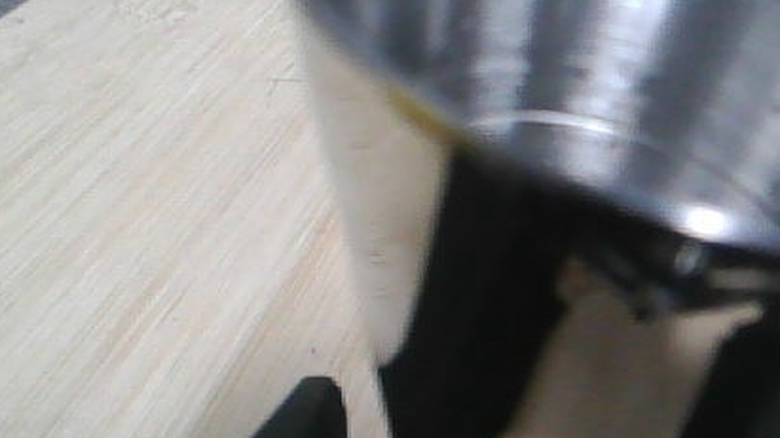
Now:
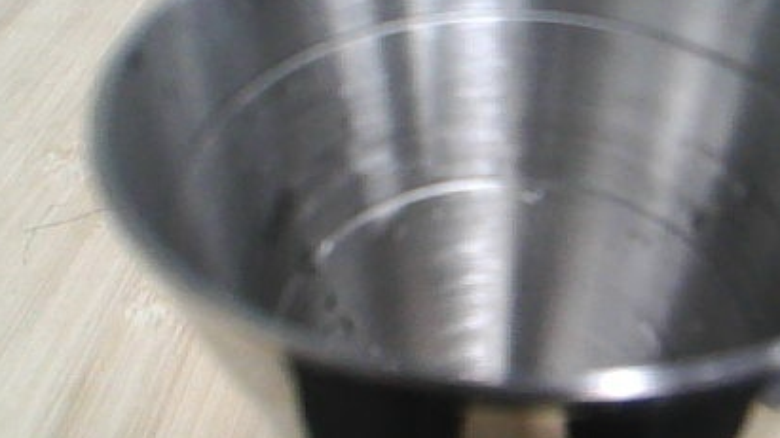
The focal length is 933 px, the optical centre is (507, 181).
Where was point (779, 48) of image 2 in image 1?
moved
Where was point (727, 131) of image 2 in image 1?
moved
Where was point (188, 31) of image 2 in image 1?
moved
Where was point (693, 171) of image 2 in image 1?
moved
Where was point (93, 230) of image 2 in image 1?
hidden
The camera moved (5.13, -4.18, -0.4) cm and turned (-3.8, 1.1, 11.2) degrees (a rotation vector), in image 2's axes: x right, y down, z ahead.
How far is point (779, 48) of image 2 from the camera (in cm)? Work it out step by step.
In image 1: it moved, so can't triangulate
Depth by eye ≈ 8.7 cm
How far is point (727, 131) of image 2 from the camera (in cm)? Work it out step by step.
In image 1: it moved, so can't triangulate
Depth by eye ≈ 9.5 cm
